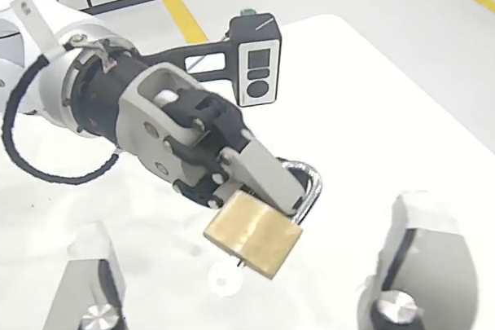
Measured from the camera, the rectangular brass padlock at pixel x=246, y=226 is 22 centimeters away.
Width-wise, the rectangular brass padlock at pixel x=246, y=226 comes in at 5 centimeters.
